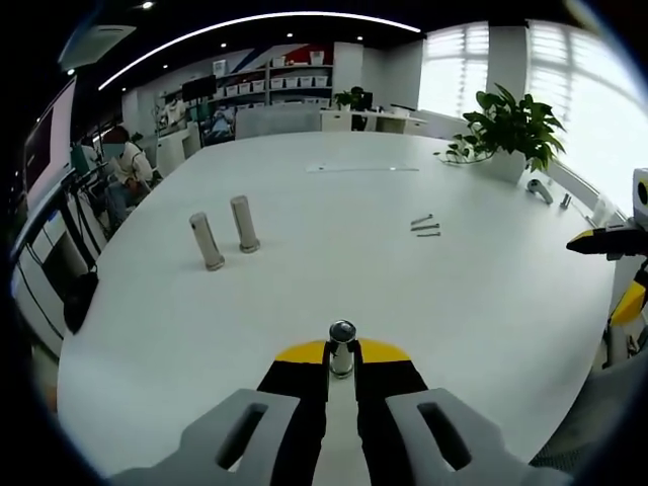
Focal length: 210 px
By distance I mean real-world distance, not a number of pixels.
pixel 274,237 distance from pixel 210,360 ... 6.7 inches
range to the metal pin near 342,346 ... 4.2 inches
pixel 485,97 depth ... 19.3 inches
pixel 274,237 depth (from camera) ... 10.4 inches
